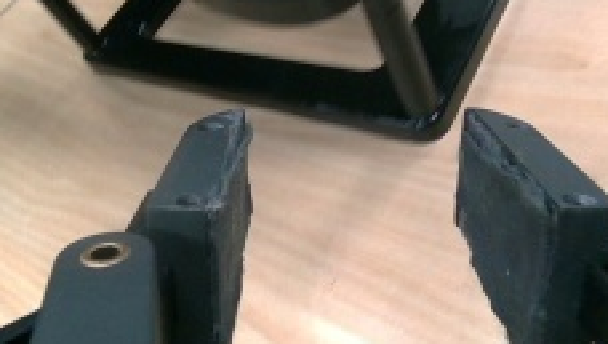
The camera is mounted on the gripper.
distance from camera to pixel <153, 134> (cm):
34
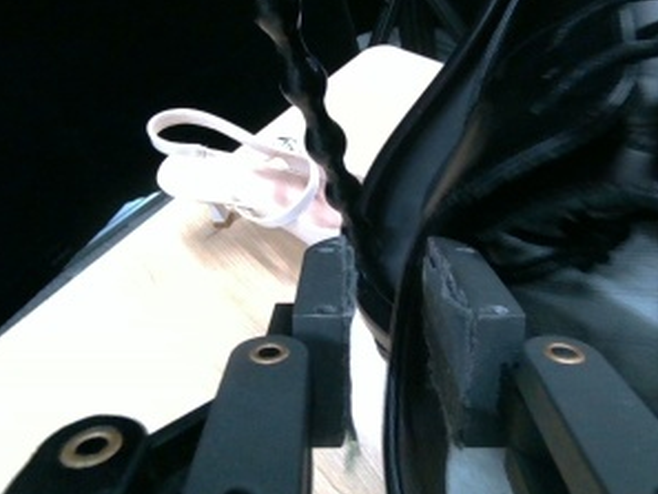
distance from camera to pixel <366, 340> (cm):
32
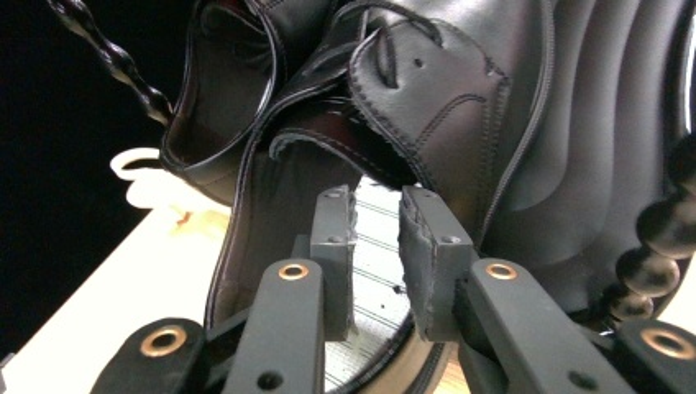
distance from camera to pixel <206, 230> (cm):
43
